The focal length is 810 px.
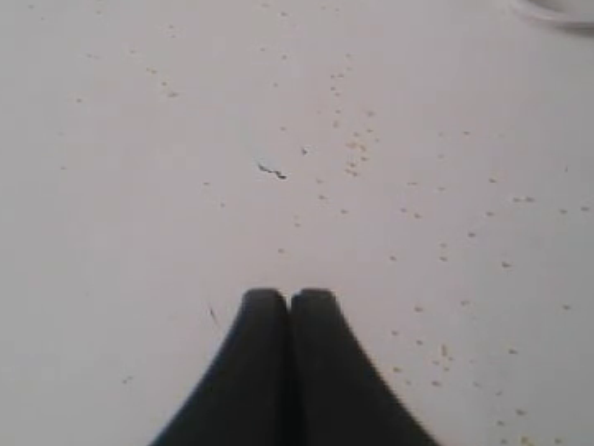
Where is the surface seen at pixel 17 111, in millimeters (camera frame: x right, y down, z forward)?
(-131, -52, 373)

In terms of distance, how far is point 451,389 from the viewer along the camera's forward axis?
0.260 m

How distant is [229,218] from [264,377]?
0.225 metres

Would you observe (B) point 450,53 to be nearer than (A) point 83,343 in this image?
No

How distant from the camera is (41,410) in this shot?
0.882ft

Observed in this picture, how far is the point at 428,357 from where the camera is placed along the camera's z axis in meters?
0.268

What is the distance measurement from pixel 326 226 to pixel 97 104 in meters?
0.133

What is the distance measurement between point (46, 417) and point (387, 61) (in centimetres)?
20.9

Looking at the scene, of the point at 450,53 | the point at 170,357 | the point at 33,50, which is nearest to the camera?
the point at 170,357

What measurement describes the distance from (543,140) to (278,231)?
113mm

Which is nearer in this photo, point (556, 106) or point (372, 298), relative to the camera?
point (372, 298)

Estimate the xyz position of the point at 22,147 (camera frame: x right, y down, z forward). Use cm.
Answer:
(-12.2, -3.3, 35.6)

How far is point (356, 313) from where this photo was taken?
0.282 meters

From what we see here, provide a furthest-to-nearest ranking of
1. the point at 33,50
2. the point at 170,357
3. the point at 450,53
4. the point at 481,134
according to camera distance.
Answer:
the point at 33,50 → the point at 450,53 → the point at 481,134 → the point at 170,357

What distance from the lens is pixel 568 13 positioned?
370 mm

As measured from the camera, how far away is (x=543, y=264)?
28.8 centimetres

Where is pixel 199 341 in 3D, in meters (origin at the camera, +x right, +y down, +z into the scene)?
(-0.033, 0.040, 0.280)

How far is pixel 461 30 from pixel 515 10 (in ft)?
0.096

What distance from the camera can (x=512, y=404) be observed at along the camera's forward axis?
0.256 m

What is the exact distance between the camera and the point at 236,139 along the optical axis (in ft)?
1.131

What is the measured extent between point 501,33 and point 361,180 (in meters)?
0.114

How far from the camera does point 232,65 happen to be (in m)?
0.380

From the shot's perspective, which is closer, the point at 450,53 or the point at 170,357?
the point at 170,357
